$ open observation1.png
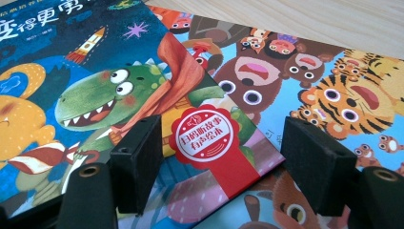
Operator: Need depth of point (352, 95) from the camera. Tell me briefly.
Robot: Maybe 119 mm.
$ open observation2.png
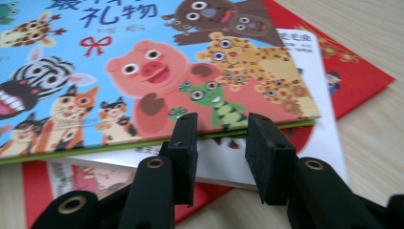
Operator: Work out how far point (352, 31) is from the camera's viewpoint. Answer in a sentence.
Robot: The camera is 193 mm from point (352, 31).
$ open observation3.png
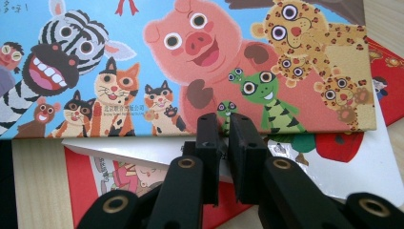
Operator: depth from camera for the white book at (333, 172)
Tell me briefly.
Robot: 100 mm, roughly.
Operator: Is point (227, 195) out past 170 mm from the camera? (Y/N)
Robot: N
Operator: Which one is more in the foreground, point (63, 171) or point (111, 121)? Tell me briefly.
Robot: Going with point (111, 121).
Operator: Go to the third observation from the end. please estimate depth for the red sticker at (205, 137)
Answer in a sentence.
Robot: That's 112 mm.
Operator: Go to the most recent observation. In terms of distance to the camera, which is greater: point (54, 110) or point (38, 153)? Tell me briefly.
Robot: Probably point (38, 153).
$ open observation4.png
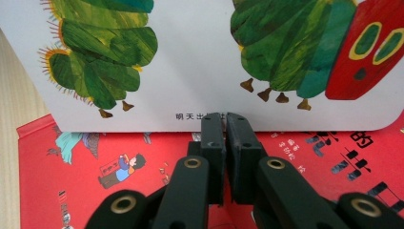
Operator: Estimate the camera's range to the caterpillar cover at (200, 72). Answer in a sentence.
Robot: I'd estimate 86 mm.
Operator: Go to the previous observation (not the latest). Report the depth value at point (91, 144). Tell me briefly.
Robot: Depth: 101 mm.
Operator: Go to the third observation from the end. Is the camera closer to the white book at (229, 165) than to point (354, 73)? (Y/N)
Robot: Y
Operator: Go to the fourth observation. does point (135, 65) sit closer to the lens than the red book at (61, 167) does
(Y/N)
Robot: Y
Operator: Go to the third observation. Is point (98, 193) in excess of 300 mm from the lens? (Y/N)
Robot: N
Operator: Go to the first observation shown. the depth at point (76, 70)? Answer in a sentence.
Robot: It's 151 mm away.
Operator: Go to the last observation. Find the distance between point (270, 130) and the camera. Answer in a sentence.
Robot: It's about 103 mm away.
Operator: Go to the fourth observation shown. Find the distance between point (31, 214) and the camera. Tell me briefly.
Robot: 102 mm from the camera.
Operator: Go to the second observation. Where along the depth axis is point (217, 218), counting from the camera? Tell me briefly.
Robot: Looks like 114 mm.
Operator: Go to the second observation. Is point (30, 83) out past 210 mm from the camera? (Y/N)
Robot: N
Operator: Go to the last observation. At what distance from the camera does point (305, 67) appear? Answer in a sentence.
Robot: It's about 82 mm away.
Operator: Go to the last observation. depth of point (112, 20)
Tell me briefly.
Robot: Close to 77 mm.
